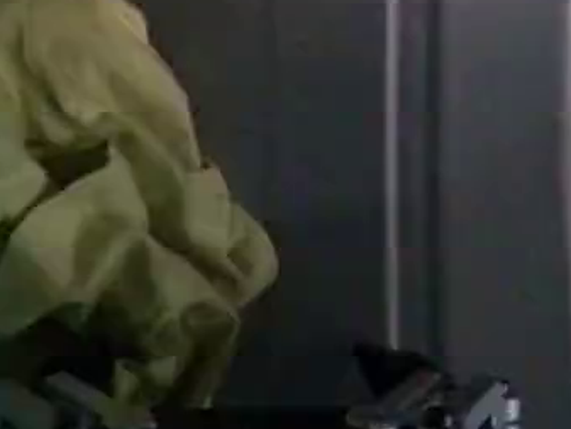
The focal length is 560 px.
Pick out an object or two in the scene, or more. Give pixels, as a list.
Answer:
- clothes [49,189]

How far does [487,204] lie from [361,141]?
47mm

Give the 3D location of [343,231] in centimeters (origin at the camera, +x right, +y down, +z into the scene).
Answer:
(1.9, 0.6, 20.1)

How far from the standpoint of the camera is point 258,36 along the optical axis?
0.639 feet

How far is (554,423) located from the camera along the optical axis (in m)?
0.209

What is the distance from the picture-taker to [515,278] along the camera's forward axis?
0.205 meters

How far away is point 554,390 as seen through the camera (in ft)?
0.682

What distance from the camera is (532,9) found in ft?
0.644

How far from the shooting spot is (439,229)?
0.202 m

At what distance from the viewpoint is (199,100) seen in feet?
0.639

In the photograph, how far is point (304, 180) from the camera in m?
0.199

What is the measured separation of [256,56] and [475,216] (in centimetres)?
9.3

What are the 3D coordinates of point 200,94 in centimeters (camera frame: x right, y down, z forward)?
(-3.0, -4.3, 19.5)

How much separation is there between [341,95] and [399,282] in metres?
0.068
